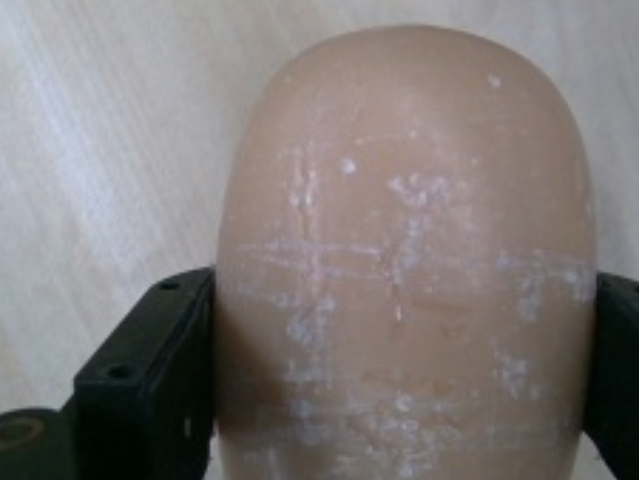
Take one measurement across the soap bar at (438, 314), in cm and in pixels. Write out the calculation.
Physical size ~ 5.0 cm
Endpoints: (217, 309), (592, 319)
Size in the image = sqrt((592 - 217)**2 + (319 - 309)**2) = 375 px
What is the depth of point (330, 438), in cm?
7.6
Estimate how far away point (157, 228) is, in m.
0.149
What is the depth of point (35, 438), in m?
0.064
